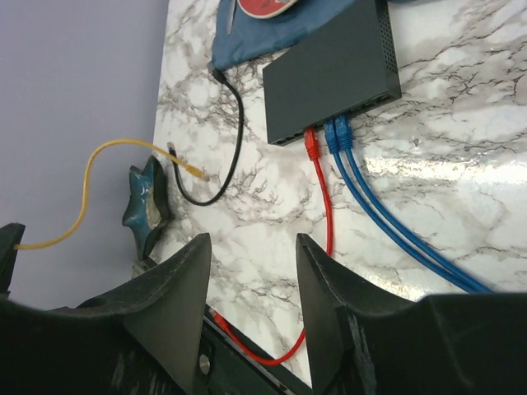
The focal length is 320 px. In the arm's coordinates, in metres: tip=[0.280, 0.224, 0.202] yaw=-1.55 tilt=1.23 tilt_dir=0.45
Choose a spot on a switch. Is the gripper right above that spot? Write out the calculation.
Switch: at (329, 69)
Going straight down, the gripper lands at: (427, 243)
Error right in the picture: about -0.066 m
Error up in the picture: about 0.175 m
Picture right, in the arm's axes = (cos(yaw), sin(yaw)) = (cos(-1.55), sin(-1.55)) = (0.021, -1.000)
Picture up, in the arm's axes = (-sin(yaw), cos(yaw)) = (1.000, 0.021)
Move = error right * picture right + error up * picture up = -0.066 * (0.021, -1.000) + 0.175 * (1.000, 0.021) = (0.174, 0.070) m
Target = tip + move = (0.280, 0.224) + (0.174, 0.070) = (0.454, 0.294) m
Distance to move = sqrt(0.174^2 + 0.070^2) = 0.188 m
Lined up (within 0.02 m)? 0.188 >= 0.02, so no
